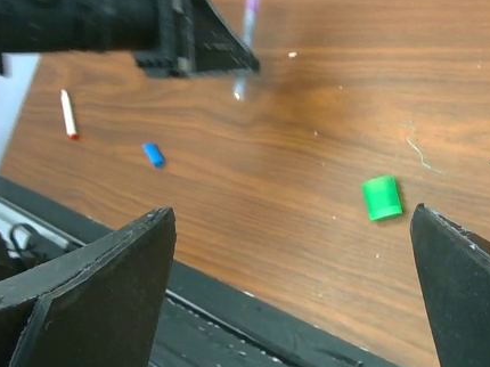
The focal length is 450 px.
Operator: After flipping this image so top swaps with bottom, is the small green plastic cap at 381,190 on the right or left?
Robot: right
Operator: After an up-down flip of the picture, where would the blue cap at 153,152 sit relative to the small green plastic cap at 381,190: left or right?
Robot: left
Operator: Which side of the image has the blue cap at 153,152 in it, left or right?
Robot: left
